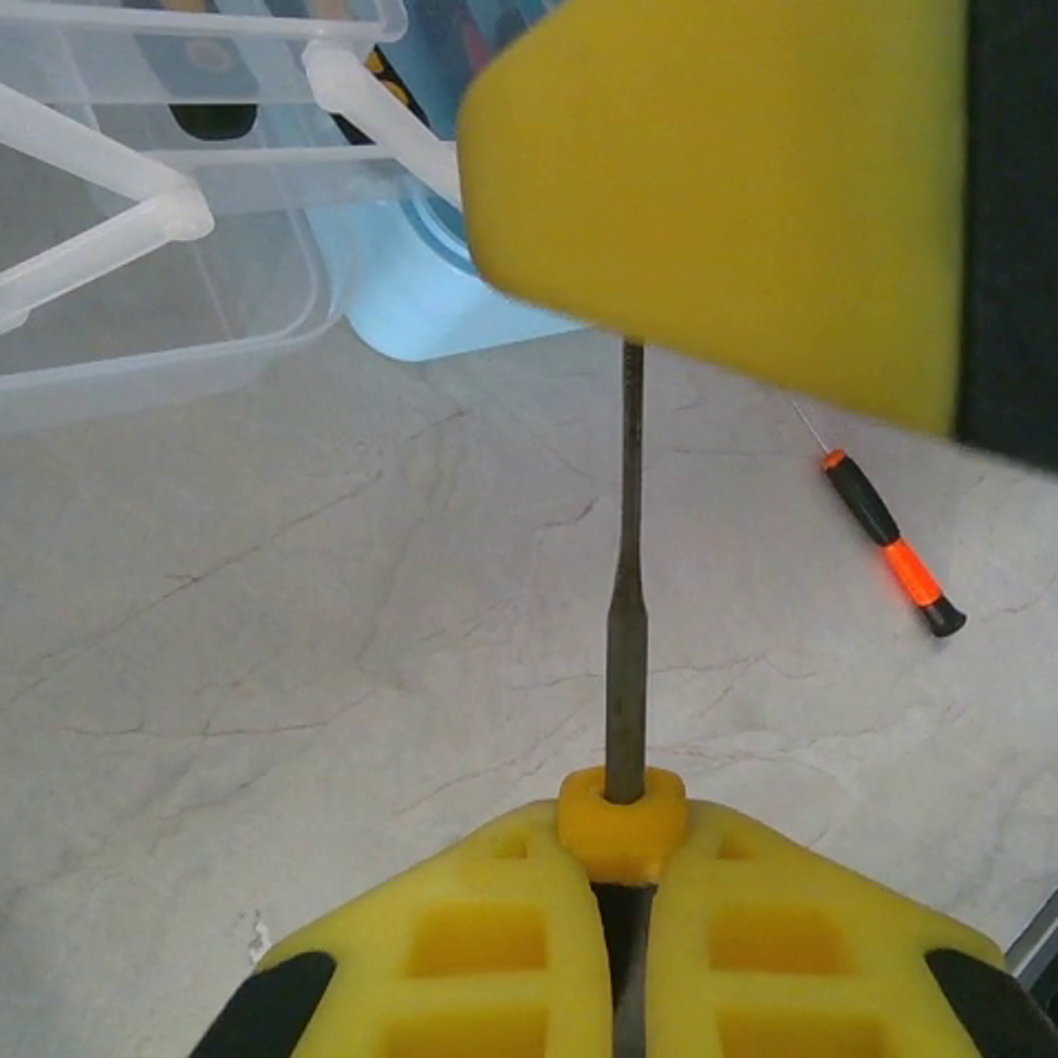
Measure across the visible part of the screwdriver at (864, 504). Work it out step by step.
Real size ≈ 12.3 cm
Opposite edges: (791, 400), (954, 633)
Size in pixels = √((954 − 791)² + (633 − 400)²) = 284 px
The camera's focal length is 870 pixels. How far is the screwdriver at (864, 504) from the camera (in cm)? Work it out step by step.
Depth = focal length × real size / size in pixels = 870 × 12.3 / 284 = 37.7 cm
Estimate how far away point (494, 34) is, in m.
0.22
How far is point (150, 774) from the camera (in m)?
0.21
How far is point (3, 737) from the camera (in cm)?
19.3
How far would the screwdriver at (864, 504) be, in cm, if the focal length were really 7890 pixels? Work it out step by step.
Depth = focal length × real size / size in pixels = 7890 × 12.3 / 284 = 341.7 cm
